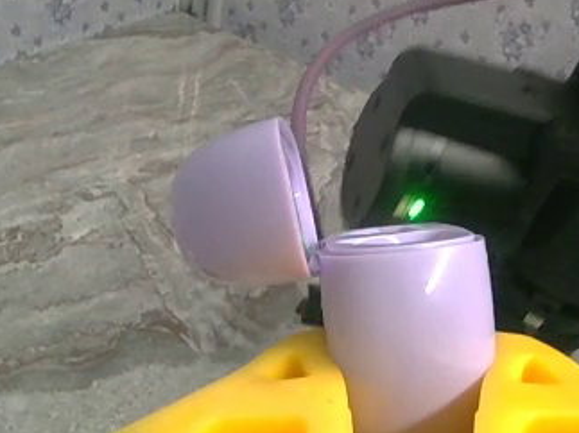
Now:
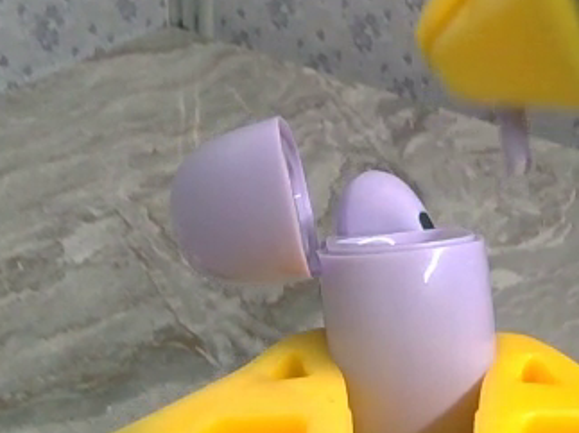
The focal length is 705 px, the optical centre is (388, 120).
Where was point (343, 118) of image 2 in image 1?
[338, 123]
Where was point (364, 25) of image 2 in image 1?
[368, 33]
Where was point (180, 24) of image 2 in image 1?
[189, 9]
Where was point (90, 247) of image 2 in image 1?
[87, 226]
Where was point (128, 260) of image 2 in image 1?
[122, 242]
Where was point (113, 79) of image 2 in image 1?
[121, 60]
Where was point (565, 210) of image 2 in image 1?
hidden
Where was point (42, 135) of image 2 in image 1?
[48, 109]
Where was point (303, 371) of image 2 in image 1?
on the gripper
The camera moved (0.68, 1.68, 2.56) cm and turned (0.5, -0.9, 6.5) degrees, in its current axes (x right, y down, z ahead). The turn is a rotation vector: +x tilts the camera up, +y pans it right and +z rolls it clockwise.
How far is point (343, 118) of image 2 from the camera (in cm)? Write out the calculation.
Same point in image 1: (338, 123)
Lens distortion: small
Without the rotation = (338, 123) rotated by (-0.5, 0.9, -6.5) degrees = (350, 134)
Parallax in y = 134 - 118 = 16 px
Pixels from centre = 134 - 120 = 14 px
Depth = (focal length * move down - pixels from centre * move ahead) / parallax = (705 * 1.68 - 14 * 2.56) / 16 = (1184.4 - 35.84) / 16 = 1148.56 / 16 = 71.8 cm
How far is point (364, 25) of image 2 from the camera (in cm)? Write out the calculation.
Same point in image 1: (368, 33)
Lens distortion: small
Without the rotation = (368, 33) rotated by (-0.5, 0.9, -6.5) degrees = (370, 41)
Parallax in y = 41 - 25 = 16 px
Pixels from centre = 41 - 120 = -79 px
Depth = (focal length * move down - pixels from centre * move ahead) / parallax = (705 * 1.68 - (-79) * 2.56) / 16 = (1184.4 - (-202.24)) / 16 = 1386.64 / 16 = 86.7 cm
